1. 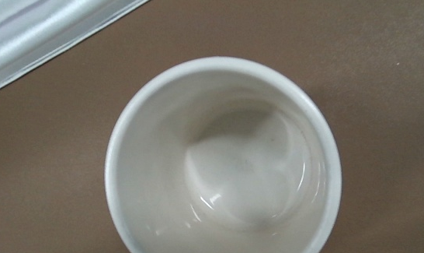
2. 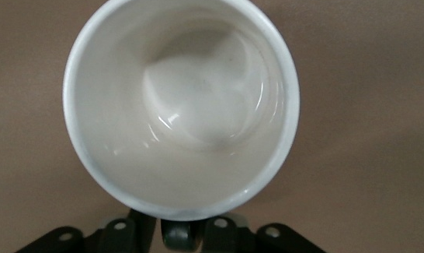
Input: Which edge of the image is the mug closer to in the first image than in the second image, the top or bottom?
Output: Bottom.
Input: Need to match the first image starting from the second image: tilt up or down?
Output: Up.
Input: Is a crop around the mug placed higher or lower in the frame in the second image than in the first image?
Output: Higher.
